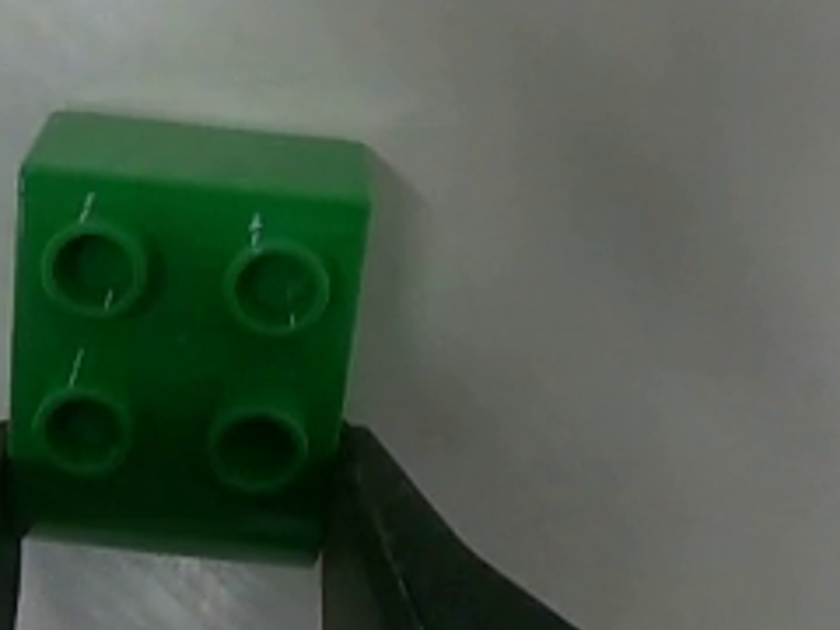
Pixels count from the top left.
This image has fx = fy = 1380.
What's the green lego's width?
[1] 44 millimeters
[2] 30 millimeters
2
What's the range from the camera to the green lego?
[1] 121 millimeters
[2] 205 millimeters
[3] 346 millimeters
1
